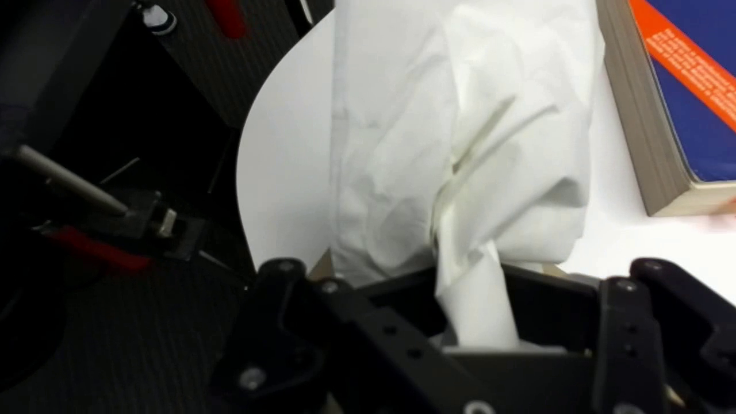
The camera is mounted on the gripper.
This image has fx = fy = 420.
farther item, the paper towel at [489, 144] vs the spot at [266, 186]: the spot at [266, 186]
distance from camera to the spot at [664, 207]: 24.1 centimeters
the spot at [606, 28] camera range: 30.3 centimeters
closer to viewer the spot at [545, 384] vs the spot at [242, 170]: the spot at [545, 384]
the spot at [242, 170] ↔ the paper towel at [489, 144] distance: 21.2 centimeters
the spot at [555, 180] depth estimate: 12.6 centimeters
